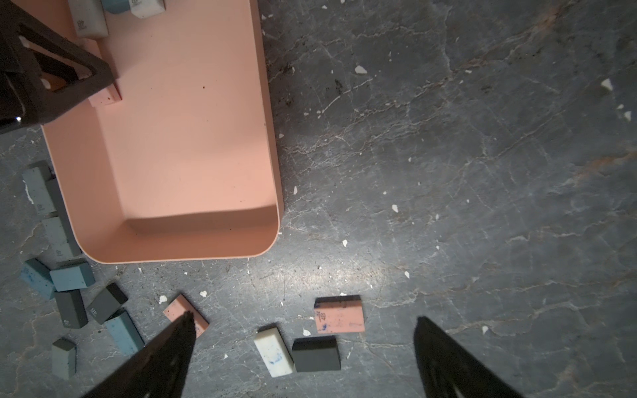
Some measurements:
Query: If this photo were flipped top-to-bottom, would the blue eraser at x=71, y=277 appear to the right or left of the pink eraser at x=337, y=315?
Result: Left.
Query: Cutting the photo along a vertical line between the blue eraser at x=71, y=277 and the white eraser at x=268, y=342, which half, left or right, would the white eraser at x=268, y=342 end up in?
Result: Right.
